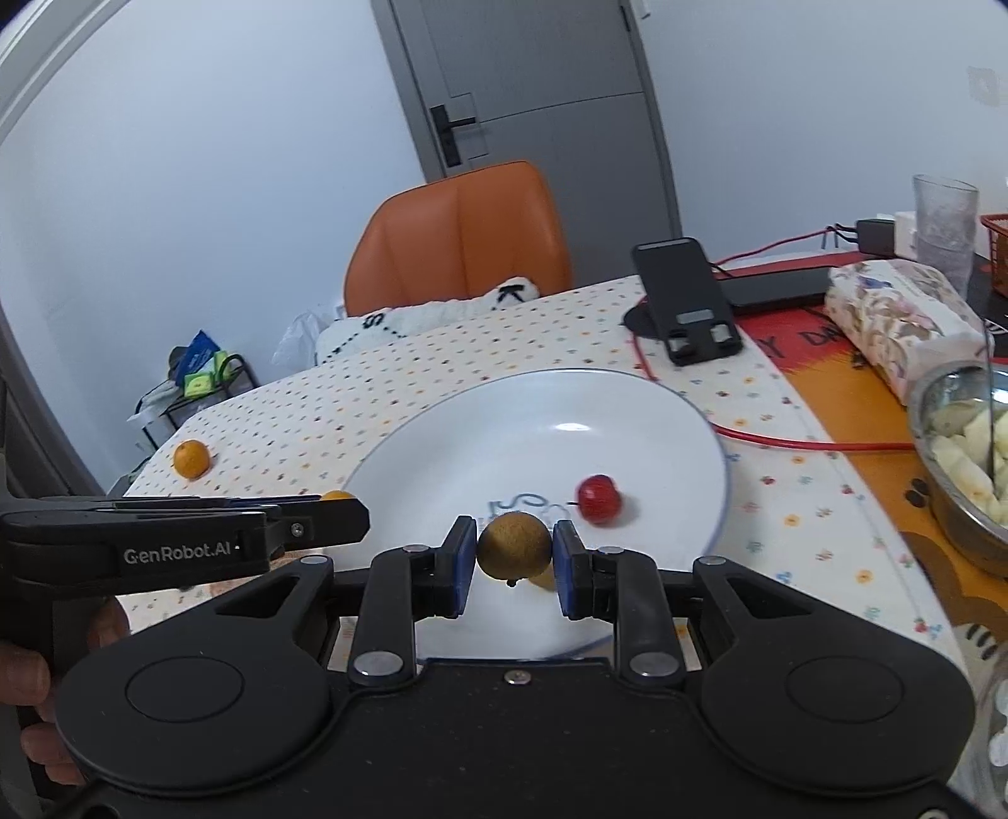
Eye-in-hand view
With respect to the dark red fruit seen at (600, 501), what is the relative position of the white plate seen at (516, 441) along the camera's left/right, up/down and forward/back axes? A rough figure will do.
left by 2 inches, up by 1 inch, forward by 3 inches
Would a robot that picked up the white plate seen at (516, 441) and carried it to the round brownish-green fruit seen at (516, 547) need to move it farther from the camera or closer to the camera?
closer
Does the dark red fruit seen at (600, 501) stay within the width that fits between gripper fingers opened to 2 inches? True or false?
true
